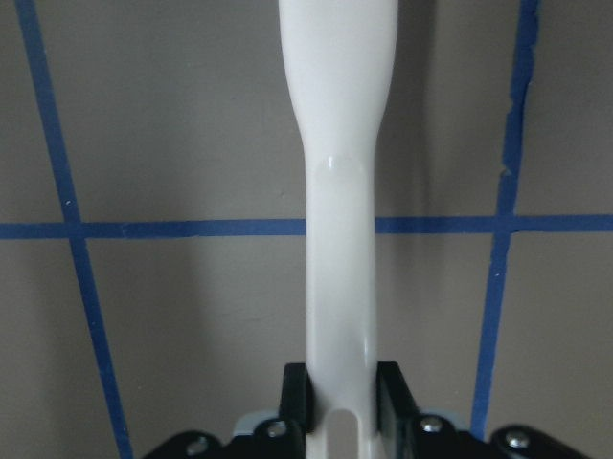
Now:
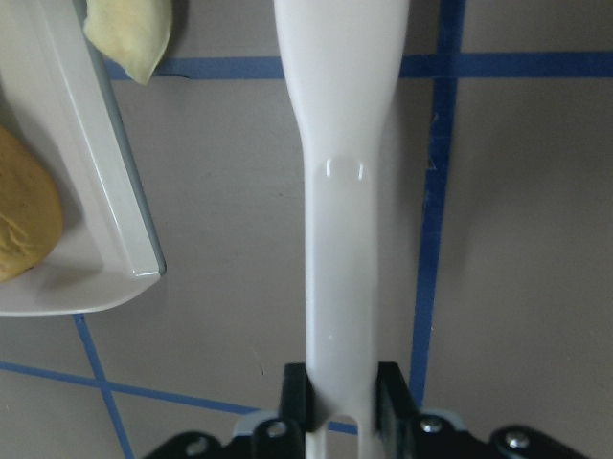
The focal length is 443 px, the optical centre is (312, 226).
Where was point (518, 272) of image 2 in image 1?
out of view
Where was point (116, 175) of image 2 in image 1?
out of view
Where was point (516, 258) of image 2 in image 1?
out of view
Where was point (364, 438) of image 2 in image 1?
moved
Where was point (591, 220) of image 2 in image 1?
out of view
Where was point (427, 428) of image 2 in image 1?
on the gripper
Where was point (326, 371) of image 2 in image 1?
moved
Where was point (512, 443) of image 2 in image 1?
on the gripper
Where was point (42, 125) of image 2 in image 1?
out of view
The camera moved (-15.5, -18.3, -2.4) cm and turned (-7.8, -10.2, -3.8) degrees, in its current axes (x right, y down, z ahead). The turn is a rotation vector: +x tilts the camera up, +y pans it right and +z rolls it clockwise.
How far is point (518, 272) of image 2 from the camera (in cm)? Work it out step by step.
Match in image 1: out of view, so can't triangulate
Depth ≈ 22.0 cm
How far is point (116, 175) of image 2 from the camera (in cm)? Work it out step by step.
Match in image 1: out of view, so can't triangulate
Depth ≈ 24.9 cm
